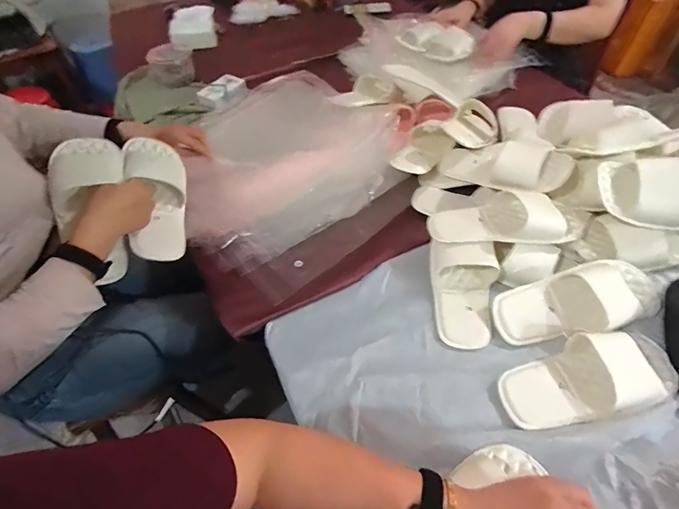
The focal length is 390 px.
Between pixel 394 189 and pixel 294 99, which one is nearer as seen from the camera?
pixel 394 189

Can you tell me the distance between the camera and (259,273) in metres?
0.676

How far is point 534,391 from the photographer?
0.512 meters

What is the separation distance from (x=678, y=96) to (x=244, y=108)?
4.141ft

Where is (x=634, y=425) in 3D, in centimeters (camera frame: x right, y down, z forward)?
(36.4, 21.1, 47.9)

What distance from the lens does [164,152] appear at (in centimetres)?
71.7

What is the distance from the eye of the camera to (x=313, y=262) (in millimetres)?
674

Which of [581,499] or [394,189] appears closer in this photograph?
[581,499]

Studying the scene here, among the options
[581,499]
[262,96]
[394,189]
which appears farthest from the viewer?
[262,96]

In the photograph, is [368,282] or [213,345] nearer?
[368,282]

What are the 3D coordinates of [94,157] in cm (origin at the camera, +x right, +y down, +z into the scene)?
(-39.0, -15.5, 62.0)

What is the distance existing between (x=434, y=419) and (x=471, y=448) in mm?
55

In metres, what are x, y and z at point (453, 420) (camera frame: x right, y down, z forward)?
(0.150, 0.218, 0.510)

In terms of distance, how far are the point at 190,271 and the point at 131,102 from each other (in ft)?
2.074

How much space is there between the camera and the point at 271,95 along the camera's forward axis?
0.935 meters

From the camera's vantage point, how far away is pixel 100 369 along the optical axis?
64.9cm

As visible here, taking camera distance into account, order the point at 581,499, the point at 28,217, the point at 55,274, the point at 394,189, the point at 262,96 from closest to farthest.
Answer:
1. the point at 581,499
2. the point at 55,274
3. the point at 28,217
4. the point at 394,189
5. the point at 262,96

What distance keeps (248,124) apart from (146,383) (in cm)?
61.6

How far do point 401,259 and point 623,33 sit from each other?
94.63 inches

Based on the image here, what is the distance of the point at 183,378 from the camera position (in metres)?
0.784

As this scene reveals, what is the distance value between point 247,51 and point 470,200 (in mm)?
890

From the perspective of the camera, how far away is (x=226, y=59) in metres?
1.200

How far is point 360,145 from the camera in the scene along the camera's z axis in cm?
75.9
